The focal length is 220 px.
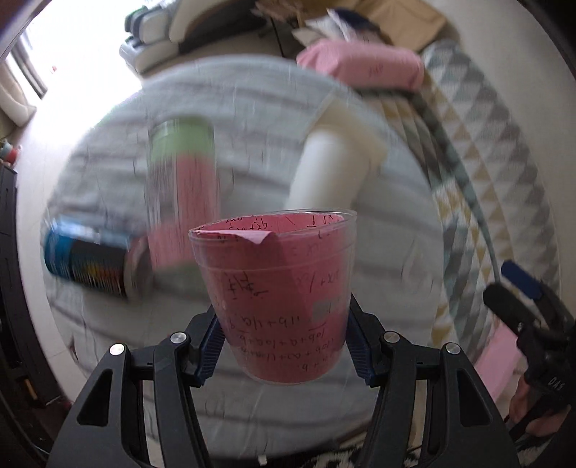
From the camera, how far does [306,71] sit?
0.264 meters

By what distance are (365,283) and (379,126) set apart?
21.9cm

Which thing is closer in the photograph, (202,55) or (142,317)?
(142,317)

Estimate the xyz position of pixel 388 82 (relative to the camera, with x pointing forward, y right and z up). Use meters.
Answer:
(0.715, 0.460, 0.672)

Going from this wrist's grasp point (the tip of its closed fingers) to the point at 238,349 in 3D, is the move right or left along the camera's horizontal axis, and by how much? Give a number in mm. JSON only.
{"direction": "left", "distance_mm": 18}

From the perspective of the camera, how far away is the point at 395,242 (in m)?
0.234

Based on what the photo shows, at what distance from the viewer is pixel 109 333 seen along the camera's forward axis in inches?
6.04

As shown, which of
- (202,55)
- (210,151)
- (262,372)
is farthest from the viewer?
(202,55)

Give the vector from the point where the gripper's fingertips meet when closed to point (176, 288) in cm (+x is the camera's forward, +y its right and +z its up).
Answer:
(5.0, -9.6, -1.2)

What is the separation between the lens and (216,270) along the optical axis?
0.230 ft

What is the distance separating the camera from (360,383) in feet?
0.634

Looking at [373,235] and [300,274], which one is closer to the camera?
[300,274]

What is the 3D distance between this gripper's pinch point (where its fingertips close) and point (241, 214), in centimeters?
10.1

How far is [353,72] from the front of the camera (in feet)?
1.959

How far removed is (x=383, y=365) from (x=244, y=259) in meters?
0.061

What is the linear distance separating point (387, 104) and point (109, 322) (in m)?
1.094

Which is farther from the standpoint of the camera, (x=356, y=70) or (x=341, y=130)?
(x=356, y=70)

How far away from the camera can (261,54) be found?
1.174m

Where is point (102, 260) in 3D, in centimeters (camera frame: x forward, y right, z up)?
(11.8, -12.9, -1.7)

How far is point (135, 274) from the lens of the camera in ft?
0.460

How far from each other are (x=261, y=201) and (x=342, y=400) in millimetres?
229

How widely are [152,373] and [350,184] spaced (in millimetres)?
184

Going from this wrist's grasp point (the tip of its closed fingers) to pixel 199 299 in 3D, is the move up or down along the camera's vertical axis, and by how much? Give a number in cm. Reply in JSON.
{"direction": "down", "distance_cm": 2.1}

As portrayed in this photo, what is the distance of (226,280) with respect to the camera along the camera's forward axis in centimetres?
7.0

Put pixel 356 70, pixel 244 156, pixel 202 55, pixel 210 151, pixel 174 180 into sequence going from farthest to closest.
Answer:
pixel 202 55, pixel 356 70, pixel 244 156, pixel 210 151, pixel 174 180

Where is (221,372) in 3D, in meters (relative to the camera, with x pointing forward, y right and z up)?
(0.172, -0.057, -0.125)

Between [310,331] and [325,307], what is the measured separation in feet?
0.034
